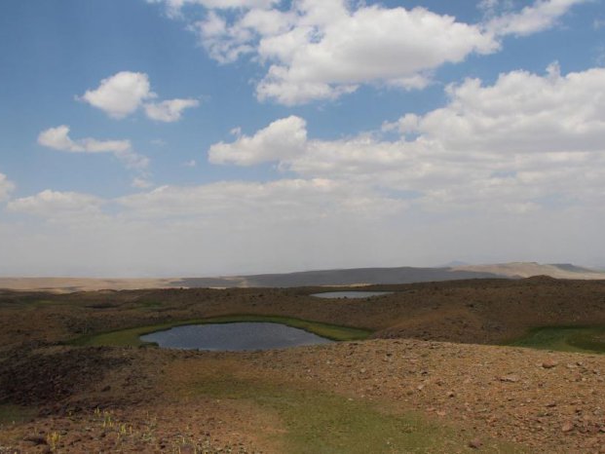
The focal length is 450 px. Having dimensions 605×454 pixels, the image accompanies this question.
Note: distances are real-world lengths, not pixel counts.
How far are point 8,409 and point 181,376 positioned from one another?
10547 mm

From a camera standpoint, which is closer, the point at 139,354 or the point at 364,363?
the point at 364,363

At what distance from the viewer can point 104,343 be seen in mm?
48387

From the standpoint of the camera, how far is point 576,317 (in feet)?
144

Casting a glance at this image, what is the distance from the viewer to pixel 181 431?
855 inches

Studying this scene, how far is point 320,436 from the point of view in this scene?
22068mm

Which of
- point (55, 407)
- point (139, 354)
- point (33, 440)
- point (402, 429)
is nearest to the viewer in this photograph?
point (33, 440)

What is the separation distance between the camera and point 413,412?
23.9 meters

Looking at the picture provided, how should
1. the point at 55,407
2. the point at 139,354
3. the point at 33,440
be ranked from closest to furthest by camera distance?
1. the point at 33,440
2. the point at 55,407
3. the point at 139,354

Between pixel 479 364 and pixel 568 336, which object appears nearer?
pixel 479 364

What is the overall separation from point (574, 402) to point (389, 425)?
29.6ft

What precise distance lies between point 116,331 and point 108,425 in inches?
1388

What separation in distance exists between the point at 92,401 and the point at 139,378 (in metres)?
4.75

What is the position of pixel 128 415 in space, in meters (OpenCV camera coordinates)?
(-9.30, 10.10, 24.22)

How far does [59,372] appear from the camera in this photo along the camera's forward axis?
34.8m

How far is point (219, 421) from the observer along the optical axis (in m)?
23.9

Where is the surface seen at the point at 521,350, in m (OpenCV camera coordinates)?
(14.99, 8.45, 29.98)

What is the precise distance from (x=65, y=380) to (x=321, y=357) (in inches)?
740

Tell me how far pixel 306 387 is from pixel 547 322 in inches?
1130

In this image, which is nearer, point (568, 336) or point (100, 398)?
point (100, 398)

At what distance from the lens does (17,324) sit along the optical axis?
5318 centimetres

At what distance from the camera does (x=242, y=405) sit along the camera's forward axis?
1046 inches

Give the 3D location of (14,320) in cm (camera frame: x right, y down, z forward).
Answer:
(-3433, 1114, 5454)
